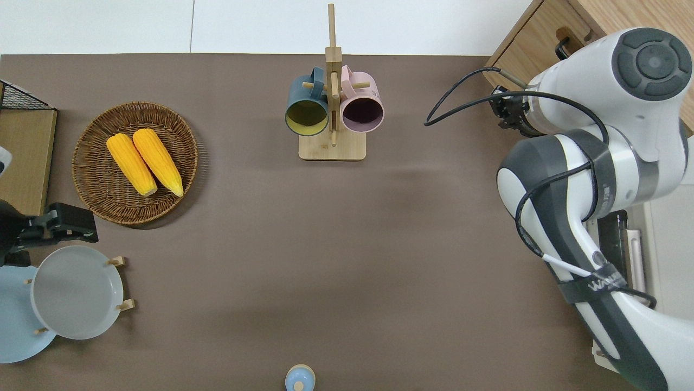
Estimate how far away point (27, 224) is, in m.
0.411
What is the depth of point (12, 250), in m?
0.440
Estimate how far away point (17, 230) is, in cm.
39.7
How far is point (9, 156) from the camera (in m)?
0.358
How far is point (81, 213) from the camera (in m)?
0.460
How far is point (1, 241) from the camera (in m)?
0.382
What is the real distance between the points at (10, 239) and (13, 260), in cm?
12.6
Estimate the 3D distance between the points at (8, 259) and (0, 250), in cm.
11.9
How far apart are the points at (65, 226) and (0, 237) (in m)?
0.060
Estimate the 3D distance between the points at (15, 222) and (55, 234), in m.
0.057
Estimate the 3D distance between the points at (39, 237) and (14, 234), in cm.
4.3
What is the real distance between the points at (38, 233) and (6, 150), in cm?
11.6
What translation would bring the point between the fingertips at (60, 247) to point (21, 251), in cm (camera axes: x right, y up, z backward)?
-4.2, -0.3, 1.3
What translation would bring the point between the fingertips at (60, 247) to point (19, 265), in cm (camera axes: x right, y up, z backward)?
-3.5, -2.0, 2.3
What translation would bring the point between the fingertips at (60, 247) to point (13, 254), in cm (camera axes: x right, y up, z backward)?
-4.0, -0.5, 2.7
